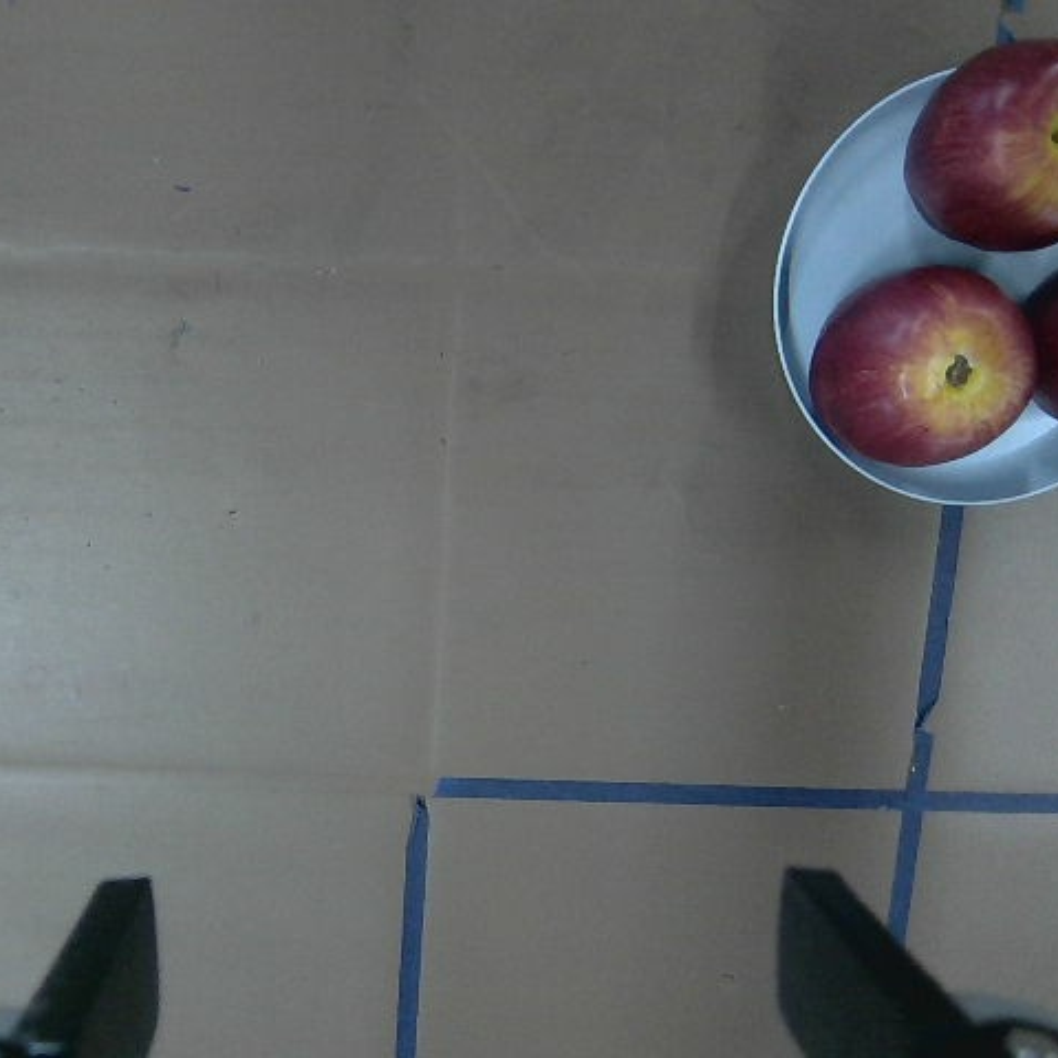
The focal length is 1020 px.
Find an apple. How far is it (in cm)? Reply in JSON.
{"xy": [922, 373], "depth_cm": 39.0}
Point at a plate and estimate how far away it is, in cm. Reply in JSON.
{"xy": [854, 232], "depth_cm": 44.2}
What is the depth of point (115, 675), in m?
0.475
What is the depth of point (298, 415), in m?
0.457
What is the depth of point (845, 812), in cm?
49.2
